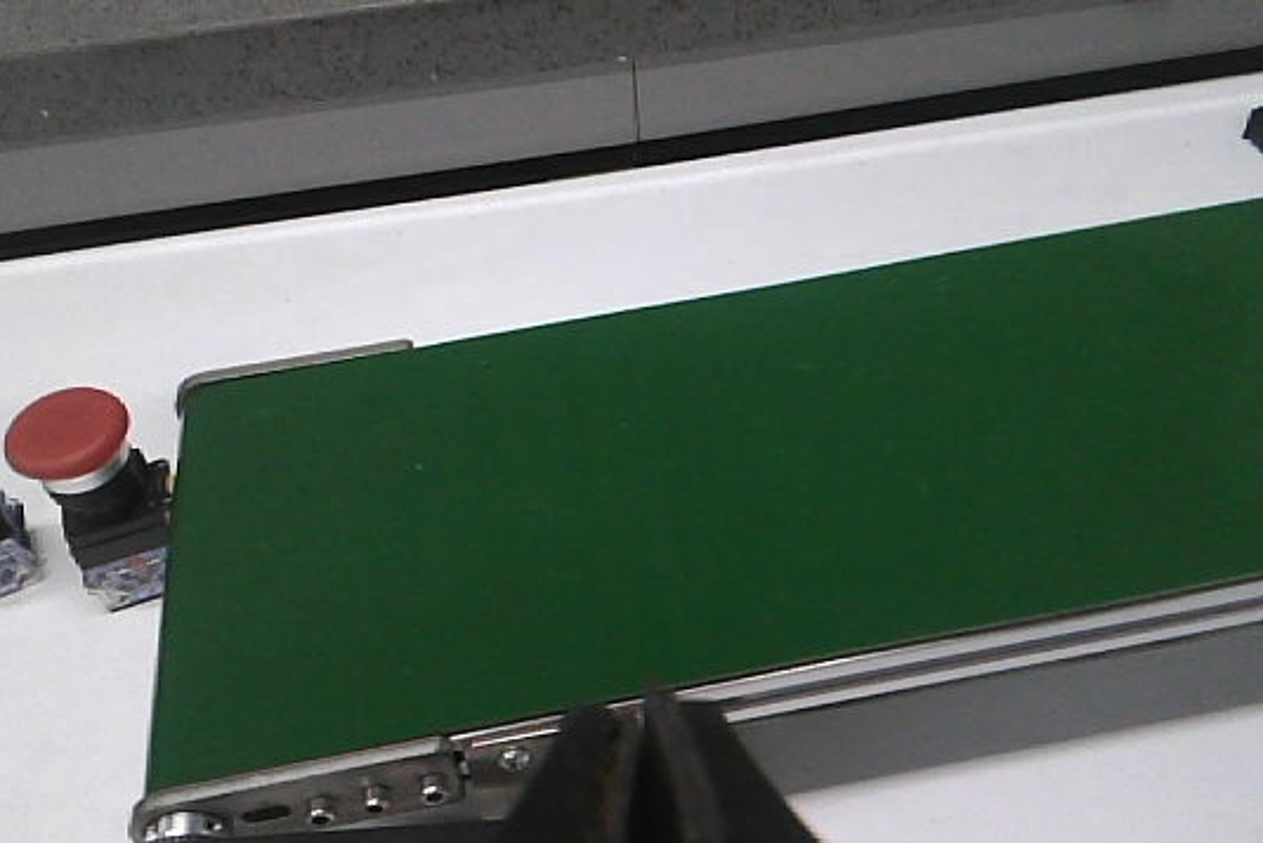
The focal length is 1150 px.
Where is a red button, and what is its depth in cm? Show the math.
Position in the image: (69, 435)
Opposite edges: (5, 434), (126, 434)
Span in the image = 126 − 5 = 121 px
Real span ≈ 3.8 cm
Depth = focal length × real span / span in the image = 1150 × 3.8 / 121 = 36.1 cm
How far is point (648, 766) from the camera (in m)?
0.112
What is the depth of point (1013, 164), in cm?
54.9
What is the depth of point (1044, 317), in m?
0.380
